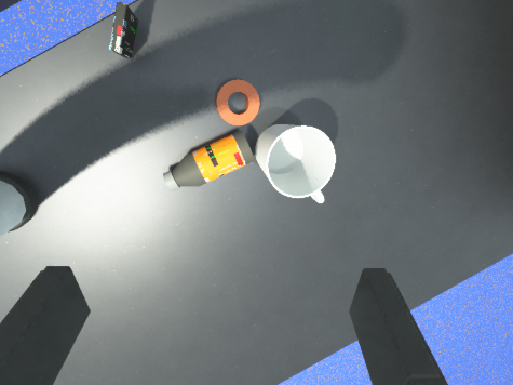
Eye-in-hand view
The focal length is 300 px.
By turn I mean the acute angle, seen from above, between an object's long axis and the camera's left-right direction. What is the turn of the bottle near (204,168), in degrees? 23
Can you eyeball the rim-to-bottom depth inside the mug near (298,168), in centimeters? 11
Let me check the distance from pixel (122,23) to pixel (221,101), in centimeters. 15
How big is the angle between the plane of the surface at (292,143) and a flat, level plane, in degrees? 0
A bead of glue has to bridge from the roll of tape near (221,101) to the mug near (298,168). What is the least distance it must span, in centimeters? 3
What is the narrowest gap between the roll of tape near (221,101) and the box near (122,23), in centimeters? 12
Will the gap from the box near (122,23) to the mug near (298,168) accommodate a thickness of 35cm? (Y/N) N
